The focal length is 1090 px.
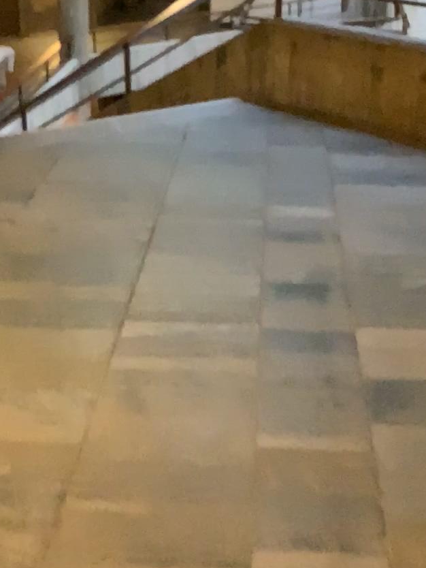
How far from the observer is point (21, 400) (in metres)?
3.11

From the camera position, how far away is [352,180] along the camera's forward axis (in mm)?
4911

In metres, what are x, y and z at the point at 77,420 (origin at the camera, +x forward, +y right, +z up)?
(3.01, -0.37, -0.37)

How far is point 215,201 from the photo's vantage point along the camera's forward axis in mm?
4673

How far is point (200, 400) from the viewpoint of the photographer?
3.13 m

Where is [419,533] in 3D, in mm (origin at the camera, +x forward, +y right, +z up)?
(2586, 469, -563)

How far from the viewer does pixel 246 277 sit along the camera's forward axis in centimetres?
397

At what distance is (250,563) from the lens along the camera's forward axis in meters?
2.46

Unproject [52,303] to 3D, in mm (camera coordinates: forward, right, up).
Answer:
(3751, -551, -66)

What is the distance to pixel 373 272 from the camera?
4.02 m

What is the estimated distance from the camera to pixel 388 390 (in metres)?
3.20

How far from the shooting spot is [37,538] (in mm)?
2534
